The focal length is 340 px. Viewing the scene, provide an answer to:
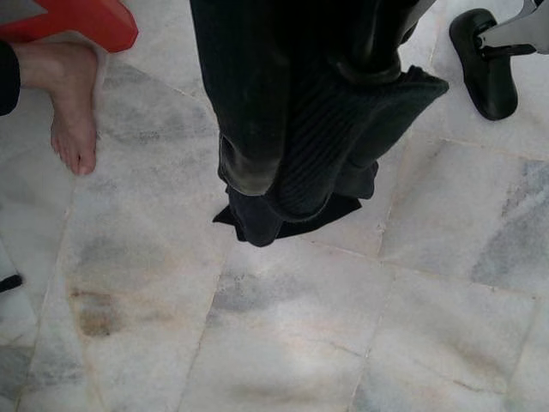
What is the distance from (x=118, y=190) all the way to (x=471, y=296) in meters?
0.632

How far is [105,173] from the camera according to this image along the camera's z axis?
596 millimetres

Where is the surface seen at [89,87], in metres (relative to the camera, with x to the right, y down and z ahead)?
(-0.282, -0.190, 0.520)

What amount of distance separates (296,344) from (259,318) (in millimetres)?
78

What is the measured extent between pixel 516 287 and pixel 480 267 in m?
0.068

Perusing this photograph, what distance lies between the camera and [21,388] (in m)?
0.606

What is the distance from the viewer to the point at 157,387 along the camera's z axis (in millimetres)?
624

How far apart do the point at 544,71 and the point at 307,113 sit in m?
0.701

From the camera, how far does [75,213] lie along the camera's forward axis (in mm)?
606

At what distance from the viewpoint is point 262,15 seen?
62 millimetres

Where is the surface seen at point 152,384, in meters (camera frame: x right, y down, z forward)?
(-0.223, 0.319, 0.623)

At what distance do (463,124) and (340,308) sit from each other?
1.226ft

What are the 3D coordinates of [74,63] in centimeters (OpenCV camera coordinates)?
(-29.2, -21.7, 49.6)

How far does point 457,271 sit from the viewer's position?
1.861 ft

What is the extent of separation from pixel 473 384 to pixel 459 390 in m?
0.025

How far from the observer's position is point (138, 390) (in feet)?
2.049

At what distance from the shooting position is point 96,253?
0.608 m

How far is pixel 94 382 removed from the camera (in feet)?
2.053
